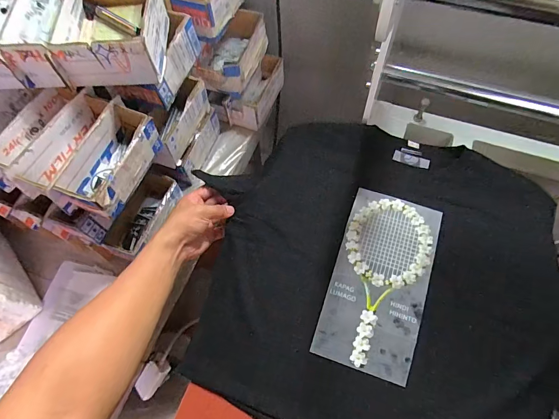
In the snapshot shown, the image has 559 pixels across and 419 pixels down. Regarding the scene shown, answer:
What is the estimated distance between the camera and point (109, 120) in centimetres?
51.3

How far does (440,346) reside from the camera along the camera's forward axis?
44.0cm

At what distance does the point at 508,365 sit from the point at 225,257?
38.8cm

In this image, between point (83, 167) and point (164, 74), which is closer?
point (83, 167)

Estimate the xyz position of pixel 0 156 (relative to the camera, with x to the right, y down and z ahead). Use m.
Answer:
(-0.401, -0.077, 0.495)

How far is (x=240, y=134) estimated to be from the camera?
0.767m

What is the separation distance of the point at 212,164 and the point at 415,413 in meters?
0.558

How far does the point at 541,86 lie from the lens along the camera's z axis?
0.756 meters

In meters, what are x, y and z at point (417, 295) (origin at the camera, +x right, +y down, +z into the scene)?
(0.188, 0.117, 0.469)

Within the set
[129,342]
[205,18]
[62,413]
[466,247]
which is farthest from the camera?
[205,18]

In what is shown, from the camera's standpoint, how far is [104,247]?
590mm

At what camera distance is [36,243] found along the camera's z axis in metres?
0.676

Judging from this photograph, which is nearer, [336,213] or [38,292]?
[336,213]

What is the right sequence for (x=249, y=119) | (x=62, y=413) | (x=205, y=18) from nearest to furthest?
(x=62, y=413), (x=205, y=18), (x=249, y=119)

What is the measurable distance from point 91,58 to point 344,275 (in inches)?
18.12

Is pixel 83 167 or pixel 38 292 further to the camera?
pixel 38 292

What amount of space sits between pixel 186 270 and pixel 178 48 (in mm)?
388

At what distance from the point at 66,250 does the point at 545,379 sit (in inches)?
31.36

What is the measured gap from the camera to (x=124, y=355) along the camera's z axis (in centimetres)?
34.8

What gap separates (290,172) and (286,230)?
9.5cm

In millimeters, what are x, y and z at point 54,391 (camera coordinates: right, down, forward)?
(-186, 152, 286)

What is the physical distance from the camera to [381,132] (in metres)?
0.609

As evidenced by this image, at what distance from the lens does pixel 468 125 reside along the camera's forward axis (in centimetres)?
74.7
